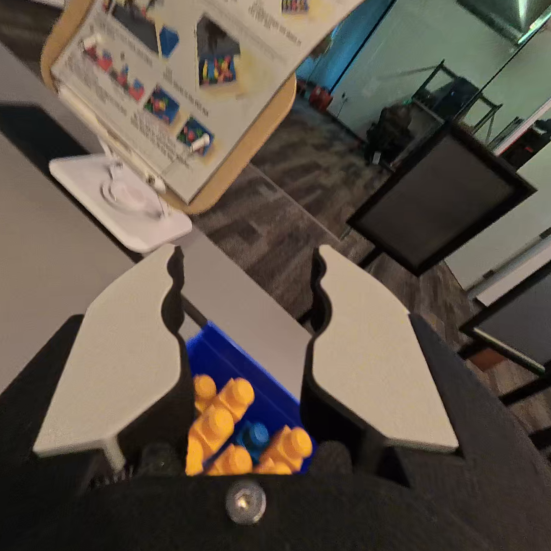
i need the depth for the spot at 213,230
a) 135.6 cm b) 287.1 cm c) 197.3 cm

c

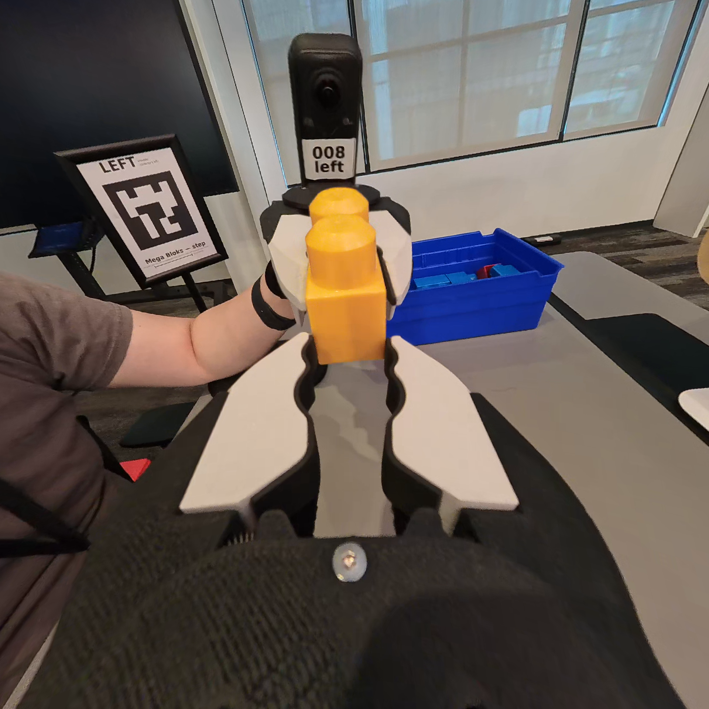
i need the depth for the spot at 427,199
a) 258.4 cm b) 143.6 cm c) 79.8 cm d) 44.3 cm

a

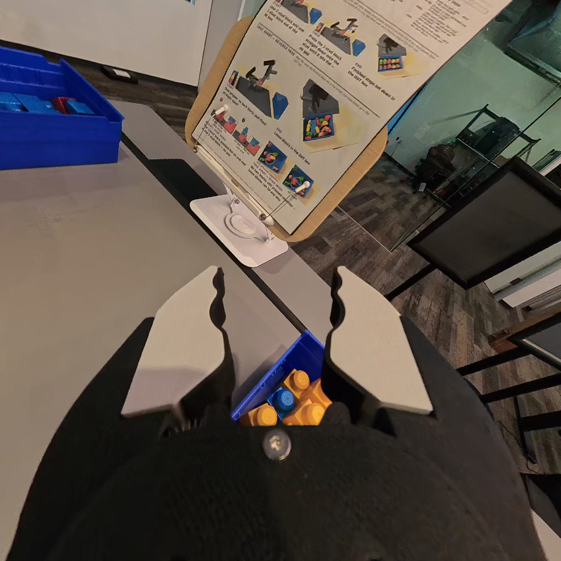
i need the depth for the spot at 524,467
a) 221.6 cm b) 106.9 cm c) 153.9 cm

c

